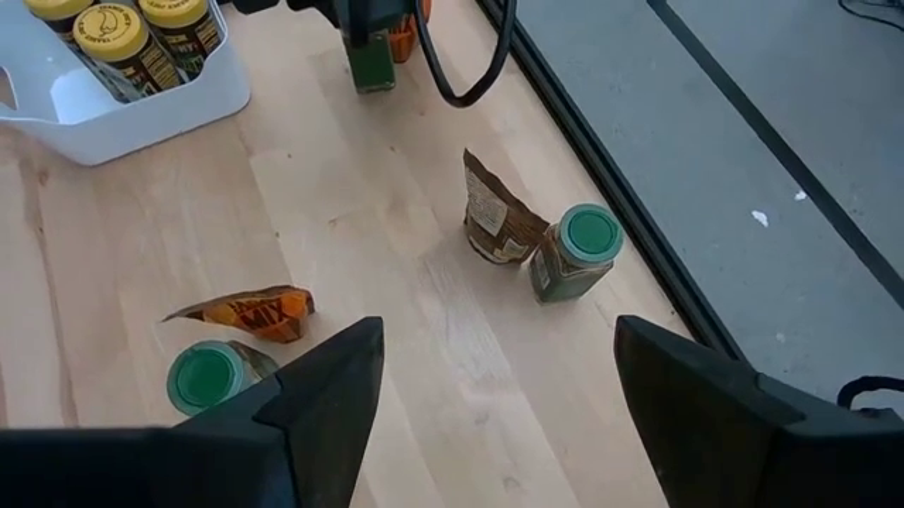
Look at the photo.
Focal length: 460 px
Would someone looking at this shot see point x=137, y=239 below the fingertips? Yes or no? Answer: No.
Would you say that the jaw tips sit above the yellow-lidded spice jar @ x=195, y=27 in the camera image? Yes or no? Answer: No.
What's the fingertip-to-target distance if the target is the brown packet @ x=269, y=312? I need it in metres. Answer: I'd put it at 0.278 metres.
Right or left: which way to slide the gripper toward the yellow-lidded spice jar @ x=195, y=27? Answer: Pretty sure it's left.
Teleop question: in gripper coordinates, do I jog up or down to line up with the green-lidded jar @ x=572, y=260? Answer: To aim directly at the green-lidded jar @ x=572, y=260, the end effector must shift, in its own frame, down.
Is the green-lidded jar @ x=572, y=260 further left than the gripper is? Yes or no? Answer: no
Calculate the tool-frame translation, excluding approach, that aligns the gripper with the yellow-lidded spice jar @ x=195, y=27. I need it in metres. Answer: It's 0.229 metres to the left and 0.101 metres up in the gripper's frame.
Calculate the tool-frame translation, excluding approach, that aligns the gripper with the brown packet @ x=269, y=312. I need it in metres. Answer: The in-plane displacement from the gripper axis to the brown packet @ x=269, y=312 amounts to 0.149 metres to the left and 0.105 metres down.
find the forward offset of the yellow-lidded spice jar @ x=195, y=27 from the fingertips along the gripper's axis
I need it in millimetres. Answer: Roughly 329 millimetres ahead of the tips.
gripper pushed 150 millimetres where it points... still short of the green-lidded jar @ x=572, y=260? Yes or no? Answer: yes
